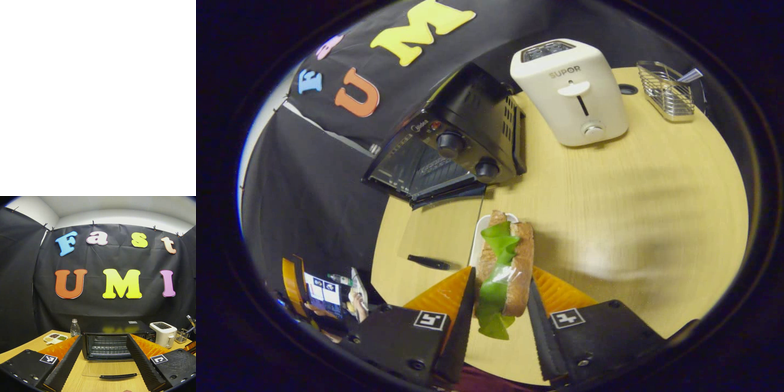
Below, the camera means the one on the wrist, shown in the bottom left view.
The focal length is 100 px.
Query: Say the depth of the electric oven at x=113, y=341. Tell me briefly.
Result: The electric oven at x=113, y=341 lies at roughly 552 mm from the camera.
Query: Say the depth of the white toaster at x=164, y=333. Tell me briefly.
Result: The white toaster at x=164, y=333 lies at roughly 407 mm from the camera.
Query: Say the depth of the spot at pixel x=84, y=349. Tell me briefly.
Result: The spot at pixel x=84, y=349 lies at roughly 382 mm from the camera.
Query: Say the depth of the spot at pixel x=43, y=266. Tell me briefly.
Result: The spot at pixel x=43, y=266 lies at roughly 891 mm from the camera.
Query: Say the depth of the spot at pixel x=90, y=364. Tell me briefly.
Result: The spot at pixel x=90, y=364 lies at roughly 357 mm from the camera.
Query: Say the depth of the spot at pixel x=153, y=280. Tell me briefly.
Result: The spot at pixel x=153, y=280 lies at roughly 822 mm from the camera.
